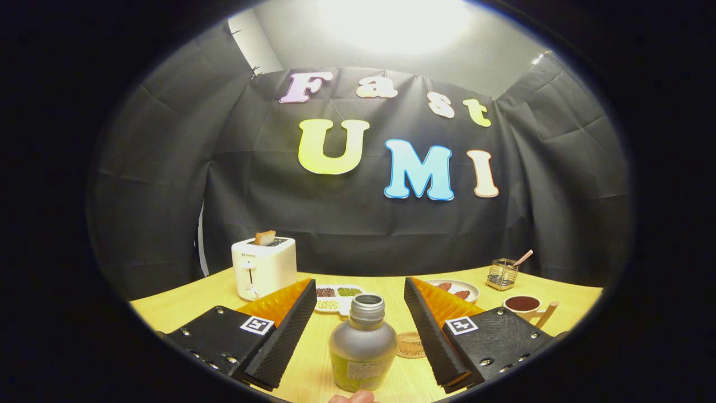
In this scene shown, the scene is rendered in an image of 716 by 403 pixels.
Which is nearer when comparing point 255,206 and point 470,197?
point 255,206

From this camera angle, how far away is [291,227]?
65.6 centimetres

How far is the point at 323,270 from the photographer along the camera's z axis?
660 millimetres

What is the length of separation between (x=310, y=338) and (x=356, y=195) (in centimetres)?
56.0

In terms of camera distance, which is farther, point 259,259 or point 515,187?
point 515,187

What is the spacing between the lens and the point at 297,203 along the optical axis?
665 millimetres

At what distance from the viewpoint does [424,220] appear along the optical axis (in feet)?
2.324

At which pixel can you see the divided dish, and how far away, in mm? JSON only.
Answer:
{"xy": [335, 297], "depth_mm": 410}

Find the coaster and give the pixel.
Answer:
(411, 345)

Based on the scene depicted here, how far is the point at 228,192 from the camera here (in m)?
0.620

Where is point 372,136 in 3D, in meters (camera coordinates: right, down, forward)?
(0.035, -0.349, 0.725)

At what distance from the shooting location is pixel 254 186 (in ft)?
2.106

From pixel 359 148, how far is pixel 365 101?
0.334m

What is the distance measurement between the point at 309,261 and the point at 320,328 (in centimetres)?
40.2

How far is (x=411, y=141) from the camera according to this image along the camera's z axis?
744mm

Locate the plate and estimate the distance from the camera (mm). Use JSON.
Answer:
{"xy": [456, 287], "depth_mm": 451}

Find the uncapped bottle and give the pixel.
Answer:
[363,349]

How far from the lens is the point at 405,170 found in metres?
0.717

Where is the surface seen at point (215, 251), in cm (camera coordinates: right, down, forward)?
(-65.0, 21.6, 58.8)

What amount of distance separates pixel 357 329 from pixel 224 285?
1.584 ft

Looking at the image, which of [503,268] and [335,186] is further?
[335,186]
